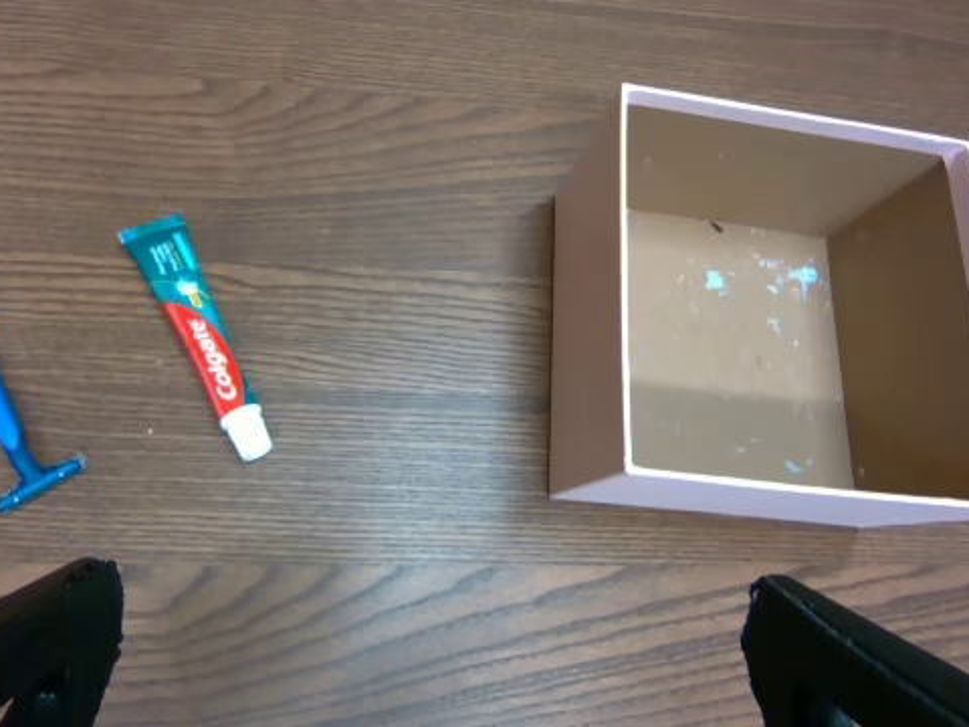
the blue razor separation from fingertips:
11.1 inches
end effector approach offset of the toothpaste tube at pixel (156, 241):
10.8 inches
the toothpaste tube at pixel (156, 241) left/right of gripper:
Left
